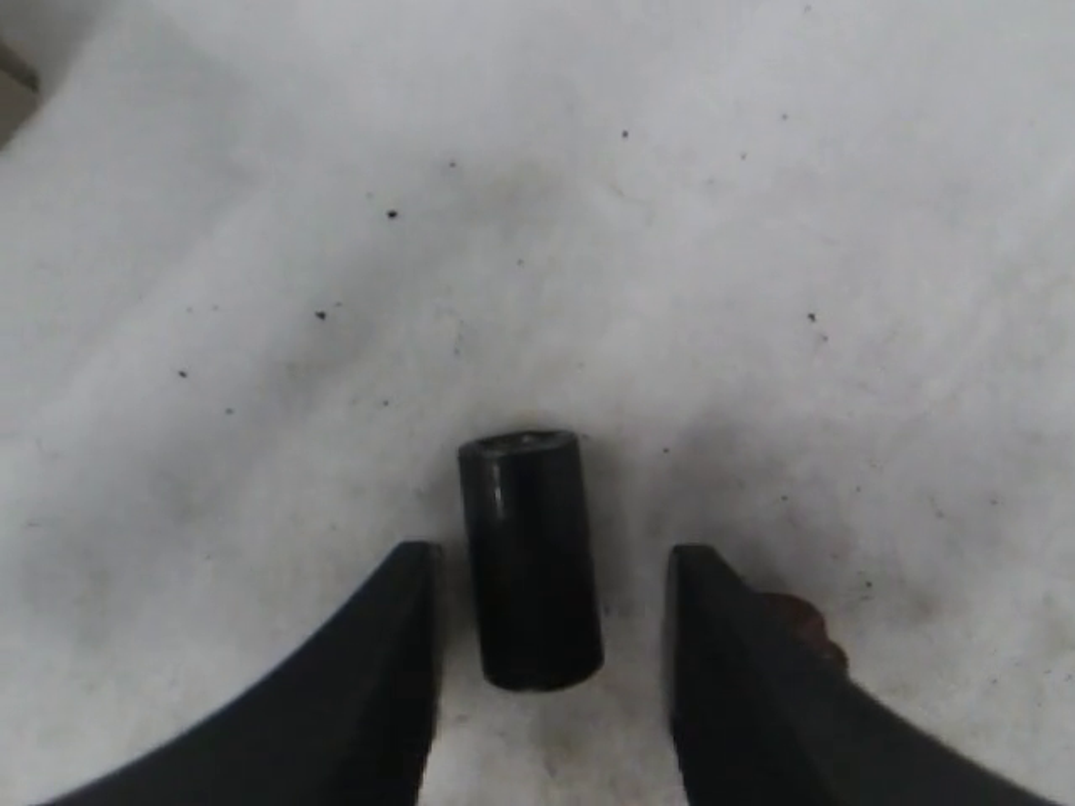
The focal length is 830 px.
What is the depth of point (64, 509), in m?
0.124
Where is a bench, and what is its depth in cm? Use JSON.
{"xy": [756, 202], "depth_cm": 13.7}
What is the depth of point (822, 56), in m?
0.138
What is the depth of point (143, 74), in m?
0.124
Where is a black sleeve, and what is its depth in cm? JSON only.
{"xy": [529, 506], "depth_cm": 12.0}
